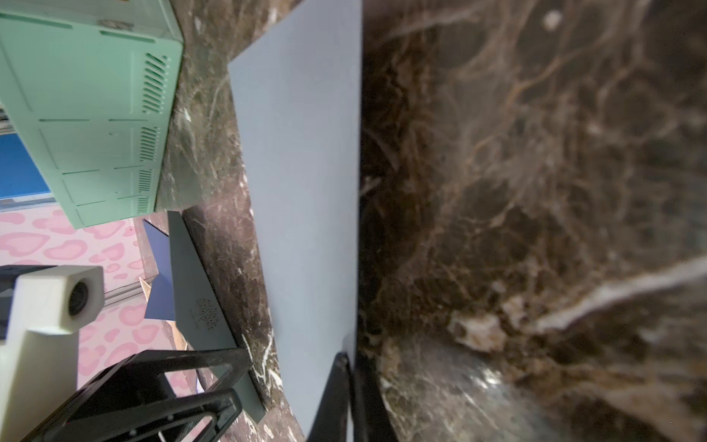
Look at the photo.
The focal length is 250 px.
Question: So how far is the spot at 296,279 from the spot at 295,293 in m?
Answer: 0.010 m

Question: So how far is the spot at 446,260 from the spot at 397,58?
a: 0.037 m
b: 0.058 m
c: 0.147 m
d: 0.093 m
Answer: b

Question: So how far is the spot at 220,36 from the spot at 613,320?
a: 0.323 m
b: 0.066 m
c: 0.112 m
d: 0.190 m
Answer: d

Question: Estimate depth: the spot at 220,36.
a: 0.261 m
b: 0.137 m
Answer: b

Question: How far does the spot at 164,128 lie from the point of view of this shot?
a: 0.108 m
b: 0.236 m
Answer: b

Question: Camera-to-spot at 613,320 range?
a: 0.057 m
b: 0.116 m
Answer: a

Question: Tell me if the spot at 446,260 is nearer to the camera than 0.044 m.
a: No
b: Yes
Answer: a

